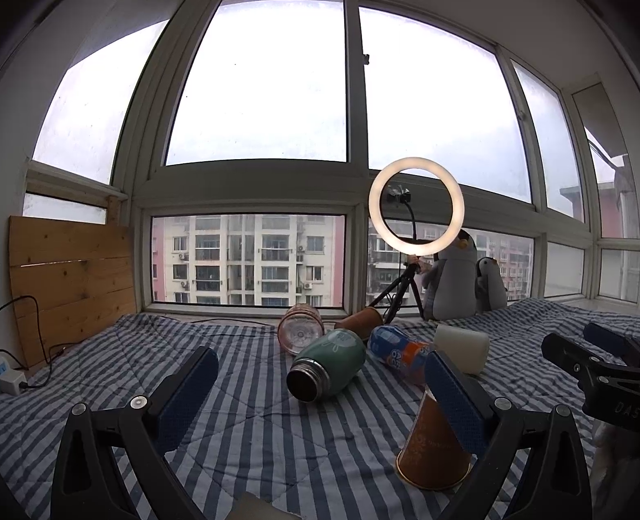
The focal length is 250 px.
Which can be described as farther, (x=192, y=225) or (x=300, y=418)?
(x=192, y=225)

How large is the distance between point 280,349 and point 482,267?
70.8 cm

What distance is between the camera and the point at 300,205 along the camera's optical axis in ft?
2.312

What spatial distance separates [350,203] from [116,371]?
26.91 inches

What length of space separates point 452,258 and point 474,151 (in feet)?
1.633

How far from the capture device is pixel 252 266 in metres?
0.754

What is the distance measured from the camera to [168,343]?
422 mm

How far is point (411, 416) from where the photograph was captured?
0.242 meters

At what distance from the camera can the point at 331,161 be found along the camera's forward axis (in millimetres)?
693

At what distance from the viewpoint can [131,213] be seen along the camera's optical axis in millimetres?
622

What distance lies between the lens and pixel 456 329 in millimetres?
358

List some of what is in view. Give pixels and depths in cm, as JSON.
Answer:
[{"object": "green flask", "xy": [327, 370], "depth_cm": 27.9}, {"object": "orange paper cup", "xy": [433, 449], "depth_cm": 13.5}, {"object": "blue-orange bottle", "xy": [398, 353], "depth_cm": 34.4}, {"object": "brown cup", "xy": [359, 321], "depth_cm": 48.7}, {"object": "pink bottle", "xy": [300, 329], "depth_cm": 43.3}]

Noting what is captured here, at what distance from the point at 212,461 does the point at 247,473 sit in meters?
0.036

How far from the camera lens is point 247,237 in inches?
29.38

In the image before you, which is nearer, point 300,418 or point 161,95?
point 300,418

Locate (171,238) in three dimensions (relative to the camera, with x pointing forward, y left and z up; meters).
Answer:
(0.715, 0.481, 0.077)

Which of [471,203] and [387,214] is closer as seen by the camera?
[387,214]

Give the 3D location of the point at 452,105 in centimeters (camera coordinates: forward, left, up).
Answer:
(77.5, -53.1, 63.6)
